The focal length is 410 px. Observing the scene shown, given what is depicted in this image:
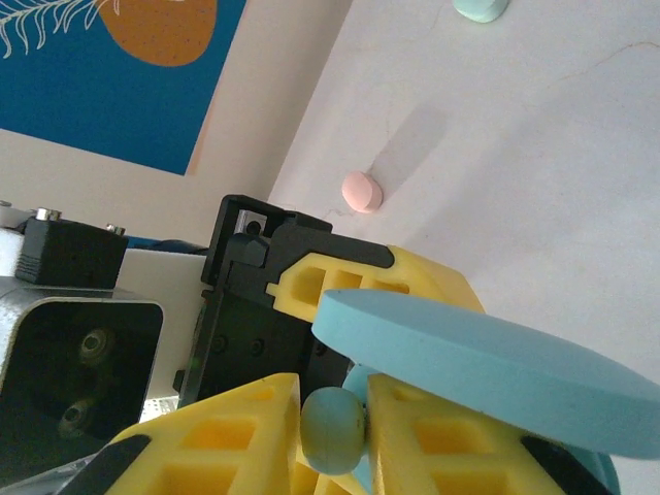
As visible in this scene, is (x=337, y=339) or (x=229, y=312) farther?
(x=229, y=312)

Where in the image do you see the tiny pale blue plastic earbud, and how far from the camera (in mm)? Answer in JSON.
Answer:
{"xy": [332, 430], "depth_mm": 83}

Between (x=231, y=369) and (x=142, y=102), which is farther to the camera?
(x=142, y=102)

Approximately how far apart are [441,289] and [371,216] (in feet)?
1.368

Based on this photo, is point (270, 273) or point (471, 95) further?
point (471, 95)

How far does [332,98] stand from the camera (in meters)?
0.607

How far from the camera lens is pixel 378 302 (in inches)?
2.90

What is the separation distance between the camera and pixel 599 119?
0.339 m

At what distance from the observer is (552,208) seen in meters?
0.358

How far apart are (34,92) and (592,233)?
639 millimetres

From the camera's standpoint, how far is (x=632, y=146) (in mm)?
319

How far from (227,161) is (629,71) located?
55.2 centimetres

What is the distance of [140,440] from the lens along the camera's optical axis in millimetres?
62

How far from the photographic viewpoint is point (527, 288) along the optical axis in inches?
14.32

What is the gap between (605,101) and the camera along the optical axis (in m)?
0.338

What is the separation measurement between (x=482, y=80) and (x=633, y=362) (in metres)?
0.299

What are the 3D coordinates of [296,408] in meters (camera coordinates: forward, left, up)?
(0.085, 0.006, -0.034)

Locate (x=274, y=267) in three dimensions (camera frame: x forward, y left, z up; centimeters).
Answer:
(12.4, 1.6, -0.7)
